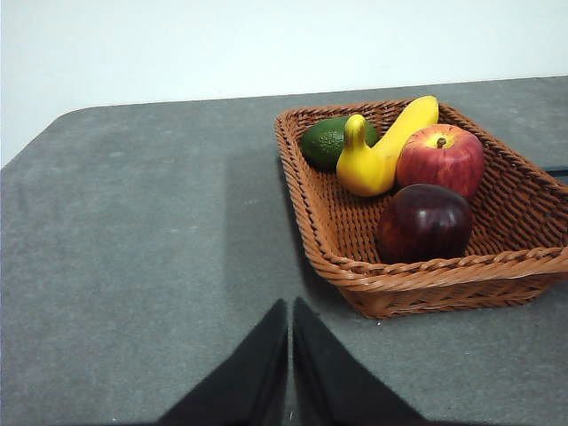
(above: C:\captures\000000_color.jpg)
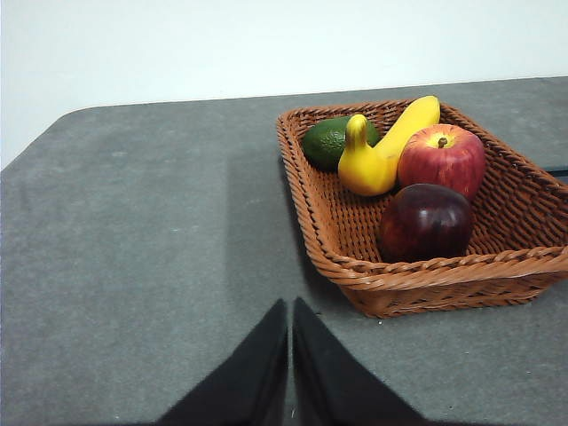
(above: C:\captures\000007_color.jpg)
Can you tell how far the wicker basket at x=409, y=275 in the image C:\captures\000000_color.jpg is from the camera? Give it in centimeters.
Its depth is about 21.9 cm.

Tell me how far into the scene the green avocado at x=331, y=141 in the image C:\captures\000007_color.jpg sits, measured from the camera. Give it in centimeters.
Its depth is about 41.2 cm.

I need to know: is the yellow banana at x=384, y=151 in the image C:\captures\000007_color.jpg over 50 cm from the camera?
nope

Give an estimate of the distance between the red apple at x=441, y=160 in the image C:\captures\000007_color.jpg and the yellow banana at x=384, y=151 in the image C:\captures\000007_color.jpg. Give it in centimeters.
Approximately 6.0 cm.

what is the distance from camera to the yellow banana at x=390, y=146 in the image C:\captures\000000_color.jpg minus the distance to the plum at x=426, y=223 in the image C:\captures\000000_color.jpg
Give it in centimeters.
10.9 cm more distance.

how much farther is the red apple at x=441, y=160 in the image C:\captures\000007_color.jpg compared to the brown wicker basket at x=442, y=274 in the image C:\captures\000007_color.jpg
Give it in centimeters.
Around 10.0 cm, I think.

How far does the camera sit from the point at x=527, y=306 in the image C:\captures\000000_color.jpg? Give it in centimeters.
It's 28.0 cm away.

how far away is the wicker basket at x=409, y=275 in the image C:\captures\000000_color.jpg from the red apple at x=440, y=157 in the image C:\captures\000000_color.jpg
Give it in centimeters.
Close to 14.0 cm.

